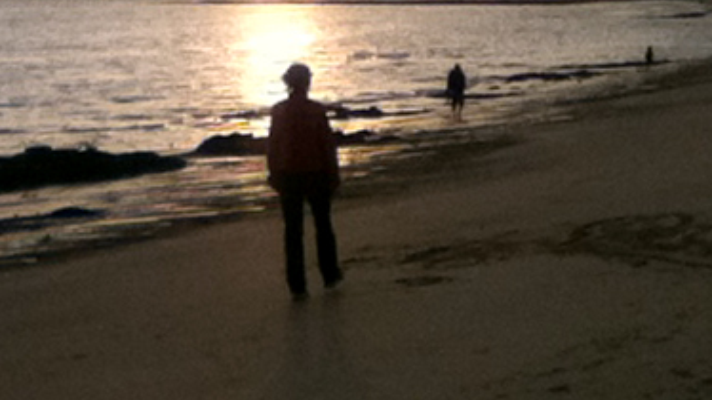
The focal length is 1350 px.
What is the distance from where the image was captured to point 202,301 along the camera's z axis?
37.2 ft

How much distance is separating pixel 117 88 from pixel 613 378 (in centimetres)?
4962

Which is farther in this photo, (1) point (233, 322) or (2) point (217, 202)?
(2) point (217, 202)

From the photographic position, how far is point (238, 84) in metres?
56.5

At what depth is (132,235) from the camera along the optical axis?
17.4 meters

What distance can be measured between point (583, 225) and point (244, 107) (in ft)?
105

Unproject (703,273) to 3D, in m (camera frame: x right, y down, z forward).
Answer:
(2.49, 0.53, 9.60)

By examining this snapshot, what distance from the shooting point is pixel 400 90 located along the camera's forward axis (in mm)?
48740

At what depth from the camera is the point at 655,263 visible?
33.6 ft

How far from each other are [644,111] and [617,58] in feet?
119

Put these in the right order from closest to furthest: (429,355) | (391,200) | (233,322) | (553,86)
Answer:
(429,355)
(233,322)
(391,200)
(553,86)

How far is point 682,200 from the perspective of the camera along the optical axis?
1315 cm

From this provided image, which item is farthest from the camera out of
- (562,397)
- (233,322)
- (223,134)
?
(223,134)

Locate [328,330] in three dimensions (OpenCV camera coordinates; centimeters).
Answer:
(-19, 91, 954)

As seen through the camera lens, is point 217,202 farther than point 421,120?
No

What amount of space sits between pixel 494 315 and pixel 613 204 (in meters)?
4.87

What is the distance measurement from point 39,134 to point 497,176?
19.4 metres

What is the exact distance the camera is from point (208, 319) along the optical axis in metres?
10.6

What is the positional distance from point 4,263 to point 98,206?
196 inches

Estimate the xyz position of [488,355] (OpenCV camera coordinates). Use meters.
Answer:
(0.79, 0.92, 8.06)

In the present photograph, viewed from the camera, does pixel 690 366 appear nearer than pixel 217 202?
Yes

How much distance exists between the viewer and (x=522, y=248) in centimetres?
1186

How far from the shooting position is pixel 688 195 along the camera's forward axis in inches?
531
